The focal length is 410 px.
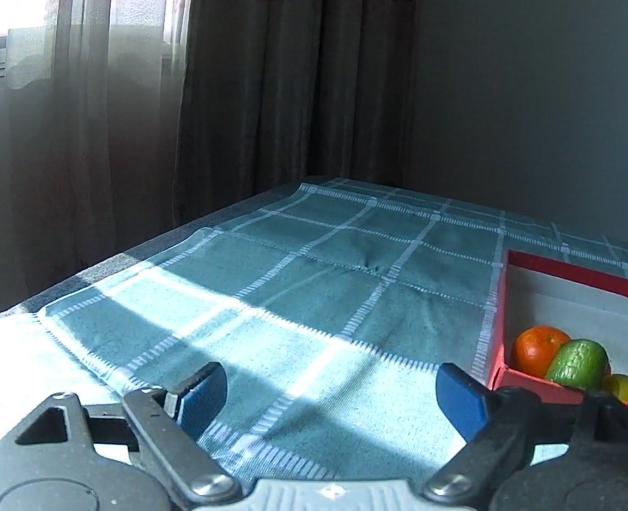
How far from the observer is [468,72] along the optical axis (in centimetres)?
112.5

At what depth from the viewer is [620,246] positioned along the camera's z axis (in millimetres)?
501

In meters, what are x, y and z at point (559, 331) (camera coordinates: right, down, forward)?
(0.151, 0.046, 0.215)

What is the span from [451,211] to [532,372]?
40.0 centimetres

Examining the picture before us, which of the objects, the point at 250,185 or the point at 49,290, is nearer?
the point at 49,290

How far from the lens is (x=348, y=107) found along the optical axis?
99.4 centimetres

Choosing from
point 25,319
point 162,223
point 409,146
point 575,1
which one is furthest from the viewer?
point 409,146

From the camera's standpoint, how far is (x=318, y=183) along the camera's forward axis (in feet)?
2.203

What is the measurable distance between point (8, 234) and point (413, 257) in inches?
25.84

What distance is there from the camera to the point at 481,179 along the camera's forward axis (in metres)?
1.206

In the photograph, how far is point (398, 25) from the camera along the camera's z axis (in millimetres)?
1147

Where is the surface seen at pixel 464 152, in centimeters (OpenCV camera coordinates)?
(47.7, -33.3, 121.4)

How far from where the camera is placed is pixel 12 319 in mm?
239

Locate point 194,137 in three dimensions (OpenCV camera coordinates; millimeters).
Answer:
(-254, -250, 813)

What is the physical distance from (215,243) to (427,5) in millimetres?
1191

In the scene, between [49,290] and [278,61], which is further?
[278,61]

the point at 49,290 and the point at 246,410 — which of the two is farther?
the point at 49,290

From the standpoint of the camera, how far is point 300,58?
810 mm

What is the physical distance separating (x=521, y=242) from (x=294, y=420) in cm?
39.8

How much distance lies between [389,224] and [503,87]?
0.895 metres

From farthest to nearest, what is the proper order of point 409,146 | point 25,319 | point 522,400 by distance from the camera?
point 409,146
point 25,319
point 522,400

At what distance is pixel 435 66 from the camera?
1.182 m

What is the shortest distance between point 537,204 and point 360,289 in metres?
1.031
